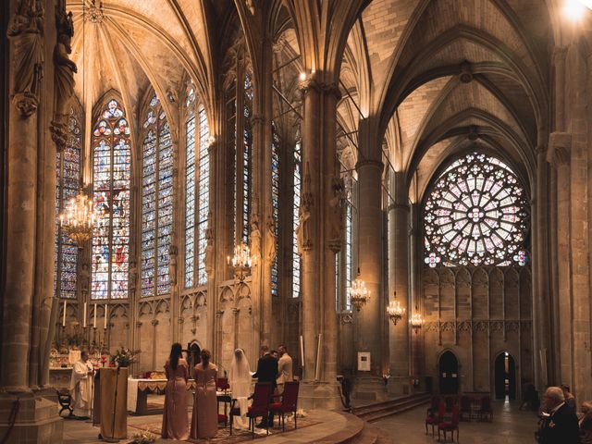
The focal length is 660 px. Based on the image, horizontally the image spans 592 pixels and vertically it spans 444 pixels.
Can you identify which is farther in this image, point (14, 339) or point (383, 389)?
point (383, 389)

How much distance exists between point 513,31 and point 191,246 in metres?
15.6

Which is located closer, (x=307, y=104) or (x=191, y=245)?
(x=307, y=104)

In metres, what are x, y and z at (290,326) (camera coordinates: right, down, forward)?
(-0.21, 4.25, 26.92)

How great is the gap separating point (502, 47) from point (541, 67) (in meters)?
2.34

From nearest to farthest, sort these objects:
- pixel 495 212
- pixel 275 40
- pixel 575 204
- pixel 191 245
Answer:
pixel 575 204 < pixel 275 40 < pixel 191 245 < pixel 495 212

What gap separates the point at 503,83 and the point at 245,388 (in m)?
23.8

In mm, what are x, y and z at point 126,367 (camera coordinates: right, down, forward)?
(-3067, 2632, 11898)

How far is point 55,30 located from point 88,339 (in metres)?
19.8

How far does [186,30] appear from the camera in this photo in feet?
84.0

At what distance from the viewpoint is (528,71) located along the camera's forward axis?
26.4m

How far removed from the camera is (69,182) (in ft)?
102

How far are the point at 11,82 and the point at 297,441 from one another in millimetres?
7097

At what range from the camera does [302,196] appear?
18.8 m

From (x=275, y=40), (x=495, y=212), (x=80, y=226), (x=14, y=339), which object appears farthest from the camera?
(x=495, y=212)

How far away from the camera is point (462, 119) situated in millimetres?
33938

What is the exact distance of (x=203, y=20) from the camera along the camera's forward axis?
2498 centimetres

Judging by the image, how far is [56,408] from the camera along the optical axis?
28.9 feet

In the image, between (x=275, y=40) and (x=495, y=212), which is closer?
(x=275, y=40)

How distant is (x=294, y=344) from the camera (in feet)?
88.7

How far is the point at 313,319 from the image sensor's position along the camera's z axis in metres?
18.6

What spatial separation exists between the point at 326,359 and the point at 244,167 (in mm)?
9473

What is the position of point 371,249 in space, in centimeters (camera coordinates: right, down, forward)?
(278, 101, 2427)
